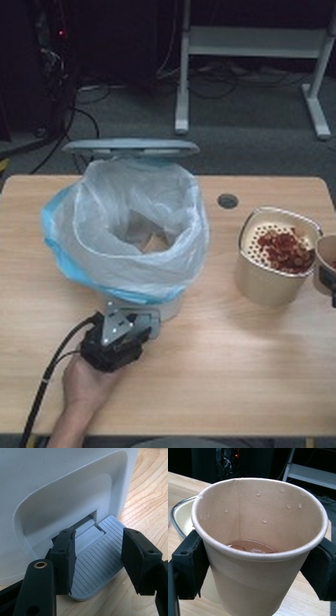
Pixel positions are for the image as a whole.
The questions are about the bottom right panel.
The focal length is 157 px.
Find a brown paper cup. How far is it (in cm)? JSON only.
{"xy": [257, 555], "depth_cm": 5.7}
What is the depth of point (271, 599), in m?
0.083
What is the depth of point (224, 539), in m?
0.125
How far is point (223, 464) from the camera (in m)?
1.844
